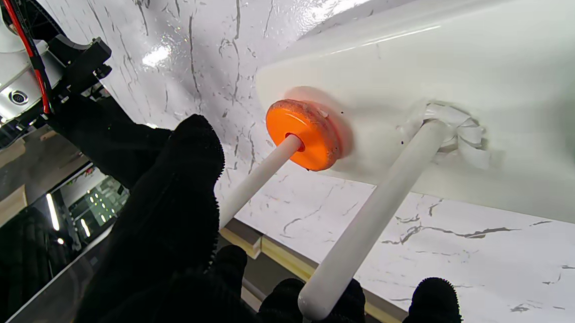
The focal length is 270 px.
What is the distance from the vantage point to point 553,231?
0.151 m

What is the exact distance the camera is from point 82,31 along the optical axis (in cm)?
47.1

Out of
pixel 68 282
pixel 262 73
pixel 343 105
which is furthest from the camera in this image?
pixel 68 282

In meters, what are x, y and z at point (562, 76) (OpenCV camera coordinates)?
(0.074, -0.023, 0.080)

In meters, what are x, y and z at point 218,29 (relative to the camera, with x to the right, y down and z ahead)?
(-0.056, -0.106, 0.223)

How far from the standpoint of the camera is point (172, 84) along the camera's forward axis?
361 mm

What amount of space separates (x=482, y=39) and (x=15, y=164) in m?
2.715

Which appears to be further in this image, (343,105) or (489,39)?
(343,105)

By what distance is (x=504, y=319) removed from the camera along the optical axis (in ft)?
0.742

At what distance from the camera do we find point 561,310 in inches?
7.13

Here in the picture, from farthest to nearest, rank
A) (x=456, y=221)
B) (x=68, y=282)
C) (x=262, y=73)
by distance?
1. (x=68, y=282)
2. (x=456, y=221)
3. (x=262, y=73)

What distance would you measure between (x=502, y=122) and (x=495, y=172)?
23 millimetres

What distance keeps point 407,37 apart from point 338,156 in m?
0.073

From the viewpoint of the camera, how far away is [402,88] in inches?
4.44

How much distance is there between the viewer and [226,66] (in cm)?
24.8

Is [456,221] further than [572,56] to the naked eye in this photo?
Yes

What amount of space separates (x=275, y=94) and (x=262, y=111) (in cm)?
9.3

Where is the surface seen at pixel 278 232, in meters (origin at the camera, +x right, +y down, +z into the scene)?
(-0.017, 0.129, 0.494)

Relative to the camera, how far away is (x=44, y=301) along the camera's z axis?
0.949 m

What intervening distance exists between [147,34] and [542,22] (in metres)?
0.346

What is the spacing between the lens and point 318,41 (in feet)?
0.455

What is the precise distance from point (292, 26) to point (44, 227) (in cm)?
584.6

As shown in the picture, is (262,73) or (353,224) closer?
(353,224)
